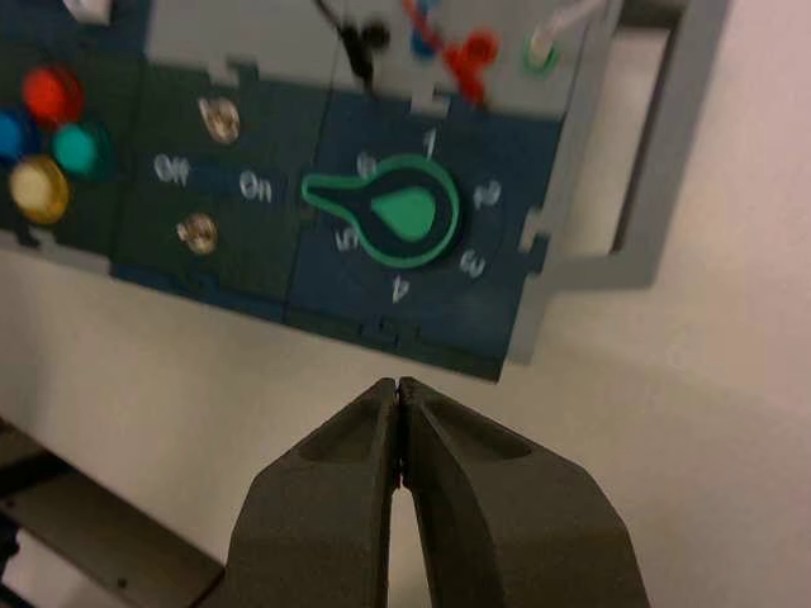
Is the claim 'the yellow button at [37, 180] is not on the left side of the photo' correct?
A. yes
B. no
B
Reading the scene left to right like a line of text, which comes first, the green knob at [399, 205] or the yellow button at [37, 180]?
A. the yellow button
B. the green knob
A
